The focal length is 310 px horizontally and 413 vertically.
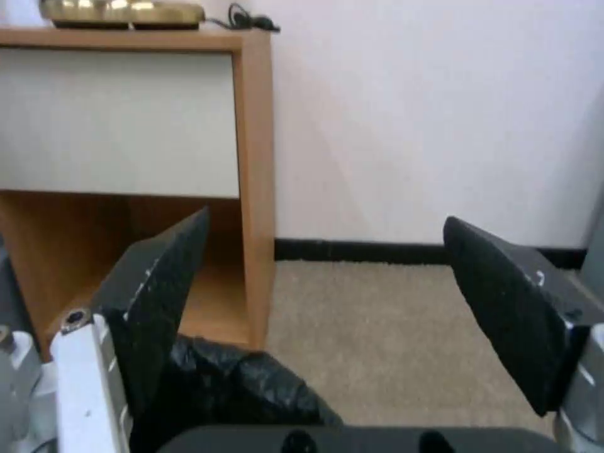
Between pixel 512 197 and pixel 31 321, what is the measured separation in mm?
1076

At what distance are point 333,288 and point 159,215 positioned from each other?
474 mm

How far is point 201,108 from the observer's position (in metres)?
0.396

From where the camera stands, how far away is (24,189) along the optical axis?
446mm

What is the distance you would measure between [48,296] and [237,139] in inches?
17.01

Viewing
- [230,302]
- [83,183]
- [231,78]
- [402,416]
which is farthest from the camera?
[230,302]

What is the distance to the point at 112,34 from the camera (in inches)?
14.24

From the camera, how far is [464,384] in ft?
1.902

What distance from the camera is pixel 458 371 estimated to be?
1.974ft

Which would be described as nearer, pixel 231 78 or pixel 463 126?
pixel 231 78

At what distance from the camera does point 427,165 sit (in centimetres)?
76.2

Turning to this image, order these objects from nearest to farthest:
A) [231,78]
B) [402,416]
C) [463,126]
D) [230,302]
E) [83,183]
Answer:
[231,78], [83,183], [402,416], [230,302], [463,126]

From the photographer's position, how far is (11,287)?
507mm

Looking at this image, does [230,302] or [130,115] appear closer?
[130,115]

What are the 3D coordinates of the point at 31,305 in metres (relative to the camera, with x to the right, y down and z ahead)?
(-0.465, 0.101, 0.519)

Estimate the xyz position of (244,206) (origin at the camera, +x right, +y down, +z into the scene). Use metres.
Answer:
(-0.086, -0.023, 0.461)

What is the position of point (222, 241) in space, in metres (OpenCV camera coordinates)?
(-0.199, 0.028, 0.767)

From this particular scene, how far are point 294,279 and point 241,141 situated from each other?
1.423ft

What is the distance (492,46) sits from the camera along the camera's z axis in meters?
0.656

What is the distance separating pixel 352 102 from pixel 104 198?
59.1cm

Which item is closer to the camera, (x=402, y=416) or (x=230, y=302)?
(x=402, y=416)

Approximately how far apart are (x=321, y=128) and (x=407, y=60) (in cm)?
21.8

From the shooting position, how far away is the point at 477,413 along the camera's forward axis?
1.753ft
